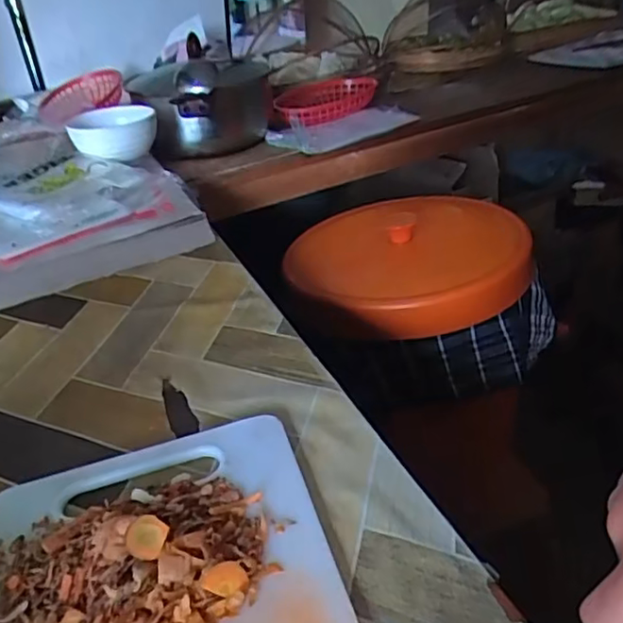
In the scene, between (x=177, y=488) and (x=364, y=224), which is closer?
(x=177, y=488)

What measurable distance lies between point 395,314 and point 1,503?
45.3cm

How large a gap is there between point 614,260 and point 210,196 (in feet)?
3.58

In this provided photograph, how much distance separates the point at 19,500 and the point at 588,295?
1.35 meters

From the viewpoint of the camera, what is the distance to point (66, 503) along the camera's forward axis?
0.40 metres

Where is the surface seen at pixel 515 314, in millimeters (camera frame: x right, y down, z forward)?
(248, 4, 737)

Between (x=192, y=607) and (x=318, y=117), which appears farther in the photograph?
(x=318, y=117)

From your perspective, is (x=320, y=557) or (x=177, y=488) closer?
(x=320, y=557)

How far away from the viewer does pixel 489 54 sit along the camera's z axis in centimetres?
131.3

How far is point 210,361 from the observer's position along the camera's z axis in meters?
0.52

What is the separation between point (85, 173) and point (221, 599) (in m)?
0.66

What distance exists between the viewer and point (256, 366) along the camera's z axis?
0.51 metres

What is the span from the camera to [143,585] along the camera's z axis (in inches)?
12.50

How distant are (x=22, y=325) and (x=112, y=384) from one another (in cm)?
15.9

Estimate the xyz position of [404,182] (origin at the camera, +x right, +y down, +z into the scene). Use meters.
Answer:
(0.191, -0.265, 1.253)

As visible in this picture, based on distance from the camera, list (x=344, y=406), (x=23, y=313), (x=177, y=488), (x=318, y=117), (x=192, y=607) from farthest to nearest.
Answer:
(x=318, y=117) → (x=23, y=313) → (x=344, y=406) → (x=177, y=488) → (x=192, y=607)

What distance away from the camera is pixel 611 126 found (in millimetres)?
1290

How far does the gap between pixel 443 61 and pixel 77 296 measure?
99.8 centimetres

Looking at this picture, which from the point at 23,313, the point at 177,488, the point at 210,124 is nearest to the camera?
the point at 177,488

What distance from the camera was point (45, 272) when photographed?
662 mm

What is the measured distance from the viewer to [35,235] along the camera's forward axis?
67.6 centimetres

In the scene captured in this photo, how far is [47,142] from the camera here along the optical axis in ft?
2.90

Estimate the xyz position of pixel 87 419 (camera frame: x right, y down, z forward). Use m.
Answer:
(-0.174, 0.084, 0.473)
